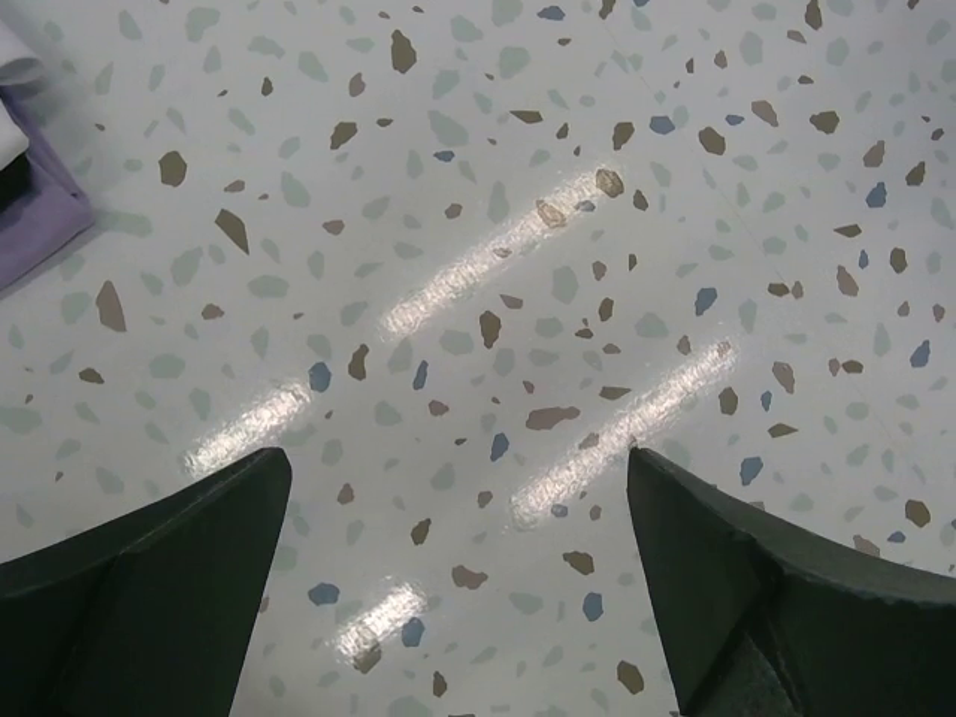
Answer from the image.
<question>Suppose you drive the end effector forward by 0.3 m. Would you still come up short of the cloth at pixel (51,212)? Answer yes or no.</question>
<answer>no</answer>
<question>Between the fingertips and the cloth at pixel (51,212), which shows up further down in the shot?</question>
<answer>the fingertips</answer>
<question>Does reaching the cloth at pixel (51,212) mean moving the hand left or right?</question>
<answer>left</answer>
